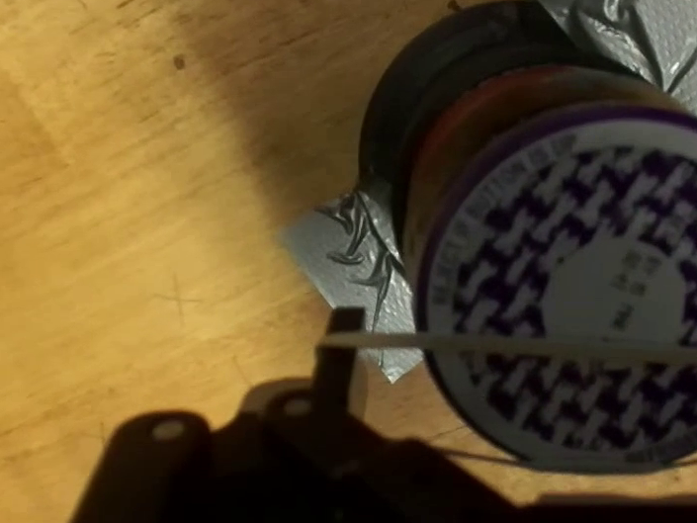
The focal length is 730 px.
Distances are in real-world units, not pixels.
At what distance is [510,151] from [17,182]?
0.21 metres

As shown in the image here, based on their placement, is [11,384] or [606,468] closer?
[606,468]

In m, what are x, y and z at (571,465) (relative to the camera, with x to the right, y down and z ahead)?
(0.039, 0.036, 0.125)

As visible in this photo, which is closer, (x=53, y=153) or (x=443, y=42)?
(x=443, y=42)

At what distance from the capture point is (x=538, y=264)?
0.376 ft

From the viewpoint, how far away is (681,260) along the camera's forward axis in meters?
0.11

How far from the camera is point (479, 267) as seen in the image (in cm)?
11.5

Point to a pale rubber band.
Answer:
(520,346)

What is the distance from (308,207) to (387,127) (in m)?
0.04

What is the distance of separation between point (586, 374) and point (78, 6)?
0.21 meters

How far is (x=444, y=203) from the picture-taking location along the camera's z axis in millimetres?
115

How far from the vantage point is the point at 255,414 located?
118 millimetres

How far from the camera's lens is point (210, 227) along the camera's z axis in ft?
0.87

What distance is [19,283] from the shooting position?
0.28m

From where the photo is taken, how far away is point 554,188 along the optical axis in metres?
0.11

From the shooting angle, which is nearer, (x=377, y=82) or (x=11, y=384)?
(x=377, y=82)

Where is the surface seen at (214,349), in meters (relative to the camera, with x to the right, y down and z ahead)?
(-0.050, 0.033, 0.281)

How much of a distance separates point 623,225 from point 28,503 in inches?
11.07
